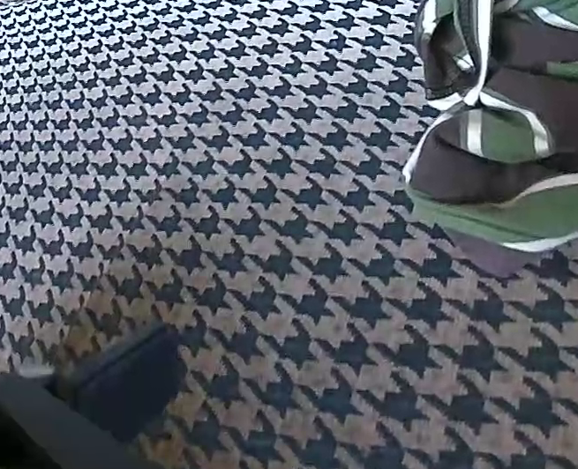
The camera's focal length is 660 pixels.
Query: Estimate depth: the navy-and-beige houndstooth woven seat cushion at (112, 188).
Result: 39.0 centimetres
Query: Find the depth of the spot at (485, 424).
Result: 21.7 centimetres
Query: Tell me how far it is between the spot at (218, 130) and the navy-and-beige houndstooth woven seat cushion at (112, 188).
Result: 7.4 centimetres
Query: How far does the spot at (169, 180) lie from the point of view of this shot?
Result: 37.6 centimetres
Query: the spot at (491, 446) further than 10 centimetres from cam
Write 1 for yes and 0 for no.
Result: 1
